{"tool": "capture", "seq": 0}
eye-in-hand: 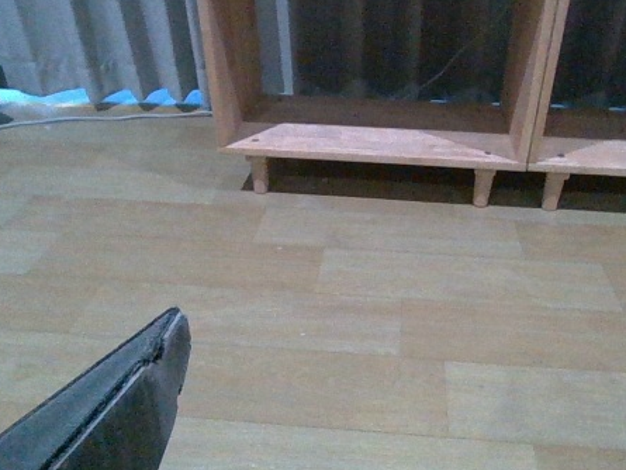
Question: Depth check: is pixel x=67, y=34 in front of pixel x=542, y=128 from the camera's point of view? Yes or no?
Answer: no

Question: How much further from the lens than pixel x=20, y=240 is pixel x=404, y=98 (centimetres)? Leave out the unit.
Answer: 24.8

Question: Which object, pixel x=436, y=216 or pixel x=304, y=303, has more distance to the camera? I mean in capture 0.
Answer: pixel x=436, y=216

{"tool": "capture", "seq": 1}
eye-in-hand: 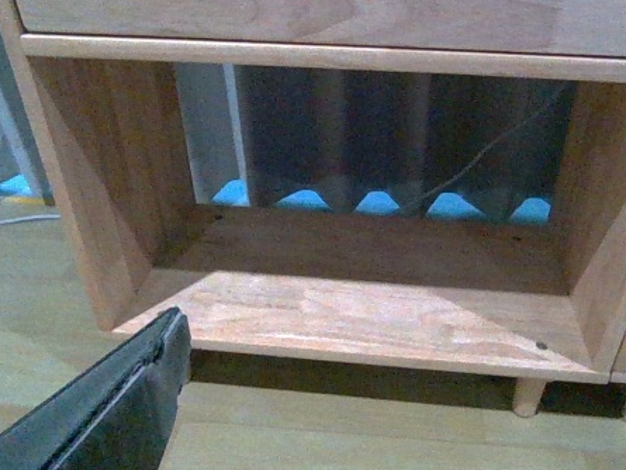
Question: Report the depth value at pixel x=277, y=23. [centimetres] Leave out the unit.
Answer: 43.6

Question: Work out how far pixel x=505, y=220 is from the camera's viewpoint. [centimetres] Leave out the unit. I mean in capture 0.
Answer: 109.7

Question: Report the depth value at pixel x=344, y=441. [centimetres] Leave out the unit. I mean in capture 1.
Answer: 71.3

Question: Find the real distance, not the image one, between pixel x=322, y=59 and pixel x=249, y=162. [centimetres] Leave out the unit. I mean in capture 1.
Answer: 47.5

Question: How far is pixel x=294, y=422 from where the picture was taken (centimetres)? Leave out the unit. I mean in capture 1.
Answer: 74.1

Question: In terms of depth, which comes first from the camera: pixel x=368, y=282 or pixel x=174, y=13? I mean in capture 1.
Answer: pixel x=174, y=13

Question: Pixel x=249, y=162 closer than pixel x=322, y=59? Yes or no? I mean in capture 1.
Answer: no

